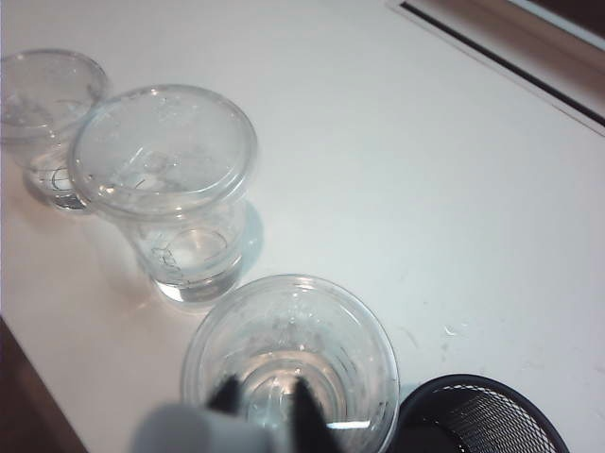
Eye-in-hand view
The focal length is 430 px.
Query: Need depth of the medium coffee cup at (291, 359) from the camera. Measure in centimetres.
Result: 19.5 cm
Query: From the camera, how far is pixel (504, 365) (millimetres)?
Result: 325 mm
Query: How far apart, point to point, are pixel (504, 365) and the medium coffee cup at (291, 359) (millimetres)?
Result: 207 mm
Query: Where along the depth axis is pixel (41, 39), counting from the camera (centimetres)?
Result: 49.7 cm
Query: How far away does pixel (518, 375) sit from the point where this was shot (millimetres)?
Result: 321 mm
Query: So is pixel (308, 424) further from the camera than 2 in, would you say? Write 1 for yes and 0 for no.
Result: 1
